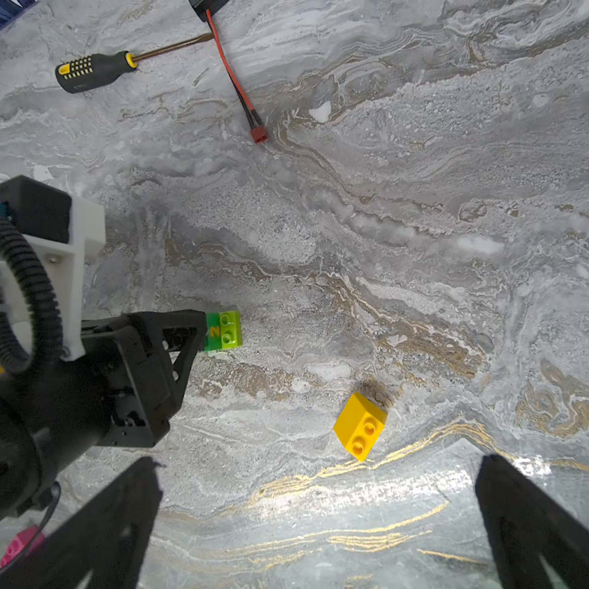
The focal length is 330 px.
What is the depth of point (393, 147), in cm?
28.8
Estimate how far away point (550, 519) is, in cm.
6.9
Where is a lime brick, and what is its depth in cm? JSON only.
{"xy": [229, 328], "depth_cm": 30.3}
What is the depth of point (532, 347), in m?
0.246
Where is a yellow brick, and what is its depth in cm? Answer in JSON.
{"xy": [360, 424], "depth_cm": 24.7}
